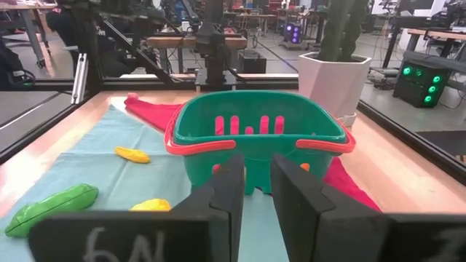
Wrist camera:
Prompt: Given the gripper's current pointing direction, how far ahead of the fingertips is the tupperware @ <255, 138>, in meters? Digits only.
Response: 0.143

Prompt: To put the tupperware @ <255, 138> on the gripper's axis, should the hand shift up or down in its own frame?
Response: down

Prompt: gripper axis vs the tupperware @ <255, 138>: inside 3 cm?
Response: nope

